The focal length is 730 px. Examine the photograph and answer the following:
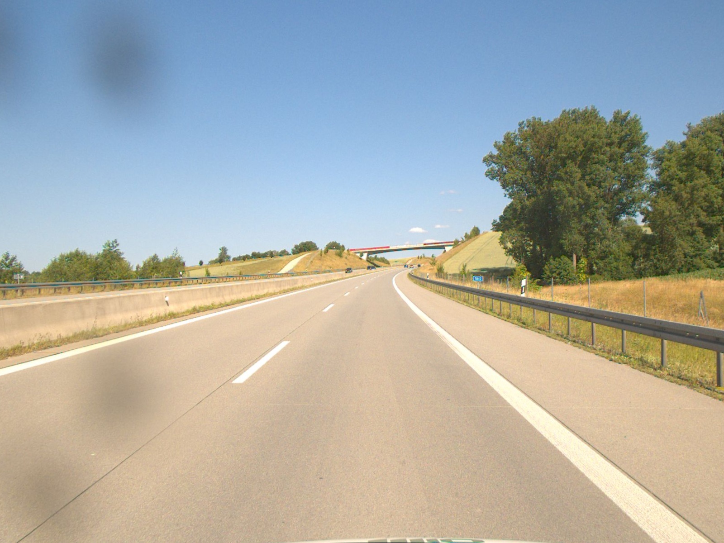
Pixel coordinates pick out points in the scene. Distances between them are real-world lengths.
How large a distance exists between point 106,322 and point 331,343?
6.17m

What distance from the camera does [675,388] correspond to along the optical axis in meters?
9.74

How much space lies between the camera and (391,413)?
7903mm

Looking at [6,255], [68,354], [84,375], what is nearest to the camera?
[84,375]

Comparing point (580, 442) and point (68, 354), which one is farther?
point (68, 354)

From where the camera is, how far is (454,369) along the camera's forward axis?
1167cm

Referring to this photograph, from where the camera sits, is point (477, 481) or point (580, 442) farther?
point (580, 442)

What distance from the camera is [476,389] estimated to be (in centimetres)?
960

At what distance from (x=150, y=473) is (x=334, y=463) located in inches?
55.4

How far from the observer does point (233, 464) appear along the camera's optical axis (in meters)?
5.91

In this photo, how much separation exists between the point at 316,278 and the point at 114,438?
234 ft

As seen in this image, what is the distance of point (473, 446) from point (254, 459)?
191 centimetres

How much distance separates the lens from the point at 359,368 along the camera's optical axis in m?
11.8

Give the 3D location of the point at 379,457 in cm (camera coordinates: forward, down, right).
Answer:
(607, 147, 15)

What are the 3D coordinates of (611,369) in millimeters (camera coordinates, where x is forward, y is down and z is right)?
(11753, 1514, 4047)

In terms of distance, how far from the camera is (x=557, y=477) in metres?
5.56

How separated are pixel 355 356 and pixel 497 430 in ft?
21.2

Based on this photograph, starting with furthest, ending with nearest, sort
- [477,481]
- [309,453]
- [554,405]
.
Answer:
[554,405]
[309,453]
[477,481]

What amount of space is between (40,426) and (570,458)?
16.4ft

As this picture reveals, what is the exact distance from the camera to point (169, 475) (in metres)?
5.53

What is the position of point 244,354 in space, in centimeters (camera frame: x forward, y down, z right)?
(1354, 145, -217)

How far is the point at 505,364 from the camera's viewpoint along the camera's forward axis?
40.5 feet

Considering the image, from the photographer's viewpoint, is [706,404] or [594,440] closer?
[594,440]
